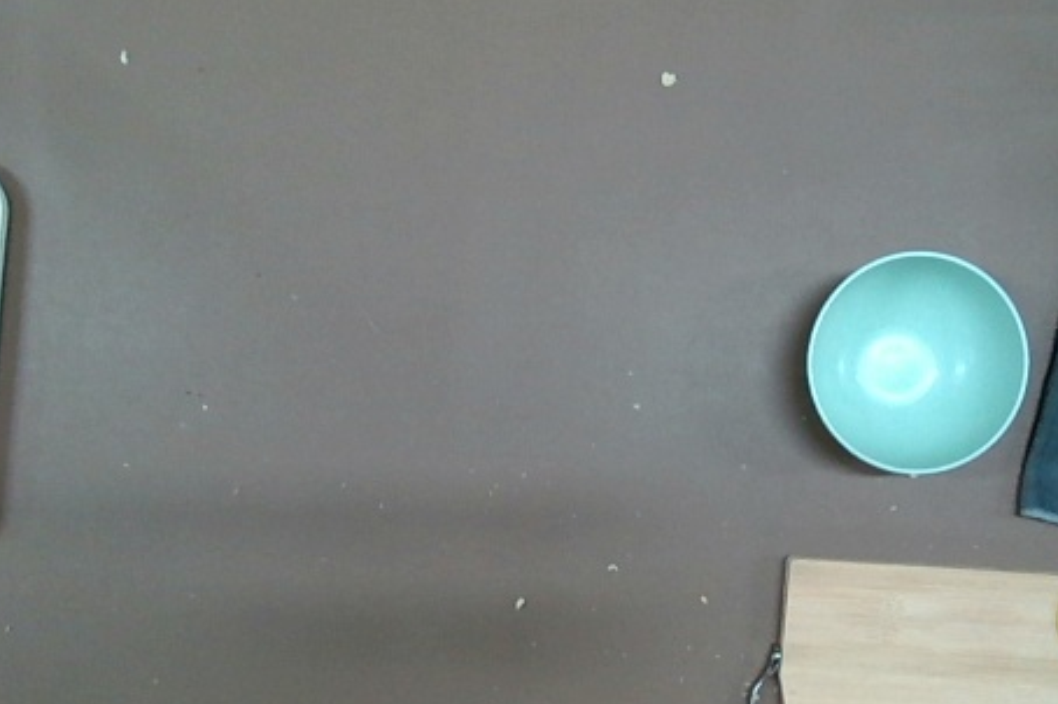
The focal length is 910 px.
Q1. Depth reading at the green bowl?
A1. 58.1 centimetres

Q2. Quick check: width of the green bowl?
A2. 13.2 centimetres

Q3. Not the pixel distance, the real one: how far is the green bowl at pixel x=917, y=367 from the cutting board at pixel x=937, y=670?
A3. 19.9 centimetres

